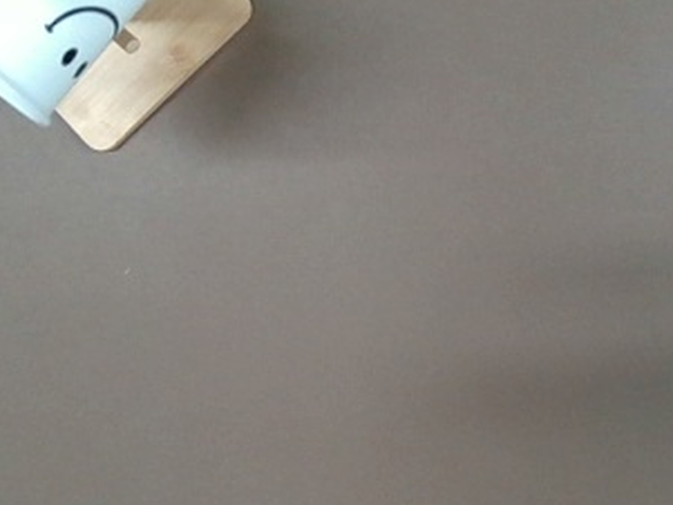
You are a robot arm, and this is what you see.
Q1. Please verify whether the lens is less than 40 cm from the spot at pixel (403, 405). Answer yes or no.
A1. no

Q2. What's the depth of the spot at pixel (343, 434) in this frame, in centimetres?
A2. 66.8 cm

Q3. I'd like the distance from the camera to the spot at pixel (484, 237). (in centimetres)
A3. 64.7 cm

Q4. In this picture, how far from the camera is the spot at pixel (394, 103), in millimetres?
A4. 643 mm

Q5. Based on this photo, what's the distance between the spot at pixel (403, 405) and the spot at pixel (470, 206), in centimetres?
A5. 16.0 cm

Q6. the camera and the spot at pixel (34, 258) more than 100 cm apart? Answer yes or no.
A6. no

